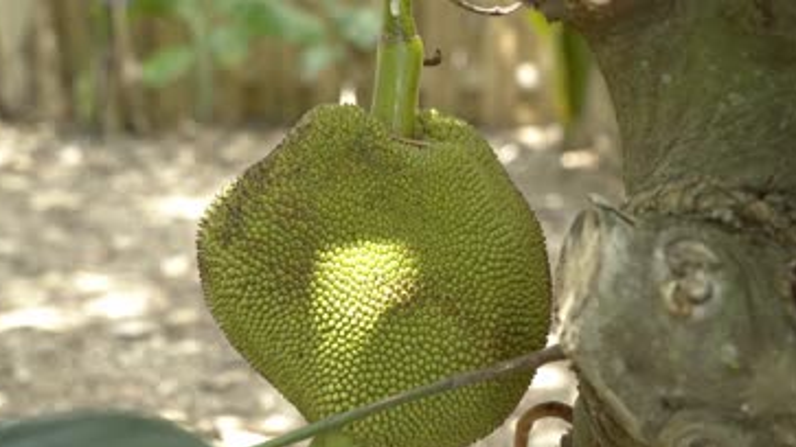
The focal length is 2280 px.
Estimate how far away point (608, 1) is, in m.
1.310
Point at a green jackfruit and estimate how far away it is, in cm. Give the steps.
Location: (378, 277)
Opposite edges: (259, 163), (518, 399)
Span in pixels = sqrt((518 - 259)**2 + (399 - 163)**2) = 350 px
Actual span ~ 22.6 cm
Depth = focal length * actual span / span in pixels = 2280 * 22.6 / 350 = 147.2 cm
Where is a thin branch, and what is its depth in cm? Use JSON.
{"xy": [404, 399], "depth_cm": 133.6}
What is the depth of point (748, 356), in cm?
120.6
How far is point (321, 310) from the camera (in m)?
1.472
